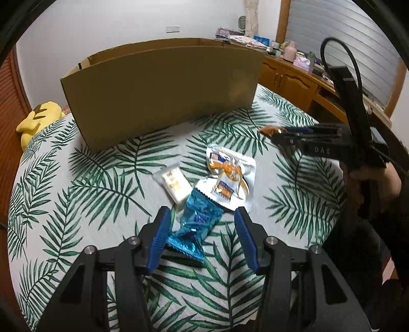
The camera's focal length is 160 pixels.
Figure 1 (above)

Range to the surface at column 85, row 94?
about 12 cm
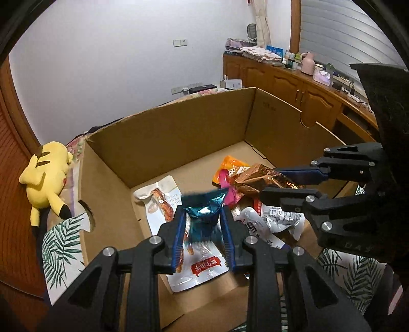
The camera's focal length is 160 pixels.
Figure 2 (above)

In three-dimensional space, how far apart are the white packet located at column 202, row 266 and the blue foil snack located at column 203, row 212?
about 10 cm
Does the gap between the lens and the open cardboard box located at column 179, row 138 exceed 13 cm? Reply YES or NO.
YES
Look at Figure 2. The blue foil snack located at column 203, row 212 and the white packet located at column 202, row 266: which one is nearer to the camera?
the blue foil snack
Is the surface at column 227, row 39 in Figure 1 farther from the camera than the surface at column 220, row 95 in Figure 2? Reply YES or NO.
YES
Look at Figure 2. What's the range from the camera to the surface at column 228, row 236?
about 8 cm
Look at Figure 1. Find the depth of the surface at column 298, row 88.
about 104 cm
